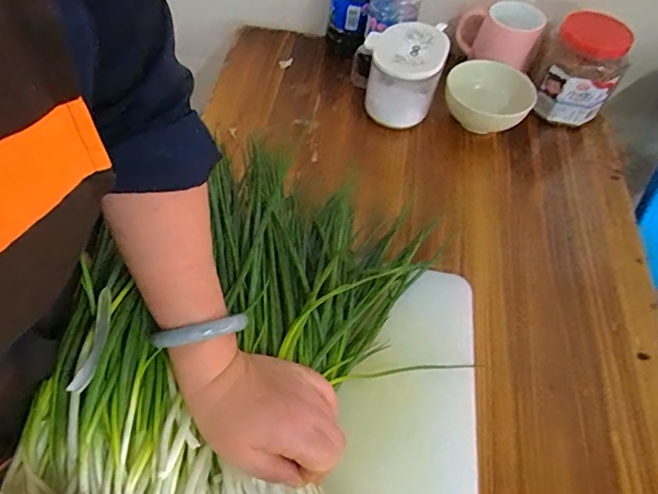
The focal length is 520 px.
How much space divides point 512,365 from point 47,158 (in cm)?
48.8

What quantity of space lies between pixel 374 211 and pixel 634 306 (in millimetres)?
309

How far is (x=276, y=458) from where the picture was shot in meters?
0.371

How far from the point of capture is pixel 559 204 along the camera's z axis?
27.32 inches

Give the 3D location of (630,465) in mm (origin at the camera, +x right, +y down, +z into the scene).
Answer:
(280, 205, 502)

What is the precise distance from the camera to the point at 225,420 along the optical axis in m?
0.358

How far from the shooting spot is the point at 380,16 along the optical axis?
30.06 inches

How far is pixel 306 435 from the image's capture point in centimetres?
36.6

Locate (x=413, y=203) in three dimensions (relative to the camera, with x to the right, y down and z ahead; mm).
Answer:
(104, -53, 669)

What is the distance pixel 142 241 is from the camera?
0.346 meters

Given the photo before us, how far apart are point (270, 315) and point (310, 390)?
0.086 metres

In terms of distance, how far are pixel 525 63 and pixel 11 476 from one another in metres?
0.789

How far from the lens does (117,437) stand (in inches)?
13.72

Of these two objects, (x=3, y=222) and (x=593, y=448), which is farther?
(x=593, y=448)

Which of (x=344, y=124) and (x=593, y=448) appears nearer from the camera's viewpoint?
(x=593, y=448)

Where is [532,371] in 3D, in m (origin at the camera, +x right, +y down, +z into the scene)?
(0.208, 0.129, 0.551)

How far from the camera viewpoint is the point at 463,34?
855 millimetres

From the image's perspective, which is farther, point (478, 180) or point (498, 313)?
point (478, 180)

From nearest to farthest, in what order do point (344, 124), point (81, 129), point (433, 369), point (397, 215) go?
1. point (81, 129)
2. point (433, 369)
3. point (397, 215)
4. point (344, 124)

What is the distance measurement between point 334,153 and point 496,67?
0.889ft

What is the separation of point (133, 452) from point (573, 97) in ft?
2.304

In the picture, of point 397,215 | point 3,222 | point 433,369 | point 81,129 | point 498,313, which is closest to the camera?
point 3,222

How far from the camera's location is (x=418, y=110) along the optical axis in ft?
2.376
